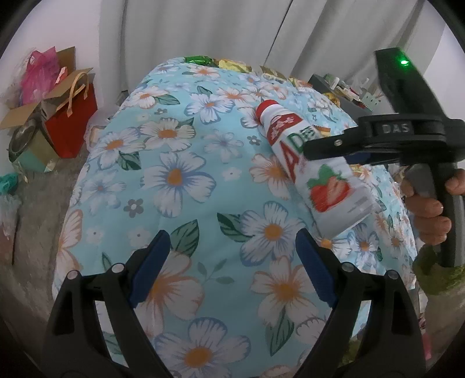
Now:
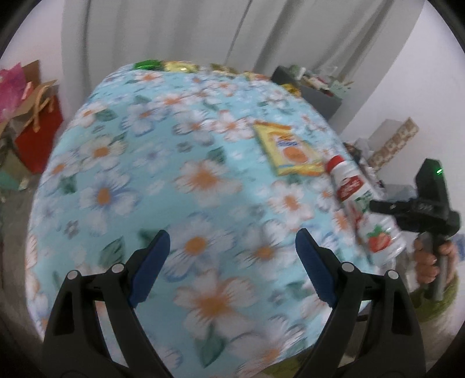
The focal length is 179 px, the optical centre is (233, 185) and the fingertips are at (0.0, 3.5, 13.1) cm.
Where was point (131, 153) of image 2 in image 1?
[201, 138]
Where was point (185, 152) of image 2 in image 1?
[255, 144]
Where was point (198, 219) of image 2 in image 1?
[274, 207]
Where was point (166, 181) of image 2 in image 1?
[240, 169]
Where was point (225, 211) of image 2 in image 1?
[297, 202]
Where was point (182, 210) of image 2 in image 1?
[258, 198]
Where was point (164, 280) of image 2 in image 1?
[242, 264]
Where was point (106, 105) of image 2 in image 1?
[166, 91]
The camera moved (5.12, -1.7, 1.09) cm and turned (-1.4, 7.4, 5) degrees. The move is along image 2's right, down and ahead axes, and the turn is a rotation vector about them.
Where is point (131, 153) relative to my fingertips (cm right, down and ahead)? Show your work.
Same point in image 1: (201, 138)
Lens distortion: too large to triangulate
Depth ≈ 17.9 cm
Right of the camera ≈ -11.7 cm
Down from the camera ≈ -3.7 cm
Offset = (right, down, depth) - fingertips = (-11.7, -3.7, 17.9) - (0.0, 3.5, 13.1) = (-11.7, -7.2, 4.8) cm
If I closed now, would that point be between the fingertips? no
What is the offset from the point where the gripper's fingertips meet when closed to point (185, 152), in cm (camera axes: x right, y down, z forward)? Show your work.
Same point in image 1: (255, 144)
Lens distortion: small
Without the rotation = (255, 144) rotated by (1.4, -7.4, -5) degrees = (228, 139)
Disparity in x = 228 - 185 = 43 px
Pixels from centre = 228 - 233 = -5 px
Depth = (focal length * move right - pixels from centre * move ahead) / disparity = (179 * 5.12 - (-5) * 1.09) / 43 = (916.48 - (-5.45)) / 43 = 921.93 / 43 = 21.4 cm
Right of the camera ≈ -5.9 cm
Down from the camera ≈ -4.1 cm
Offset = (right, down, depth) - fingertips = (-5.9, -4.1, 21.4) - (0.0, 3.5, 13.1) = (-5.9, -7.6, 8.3) cm
If I closed now, would that point be between the fingertips? no
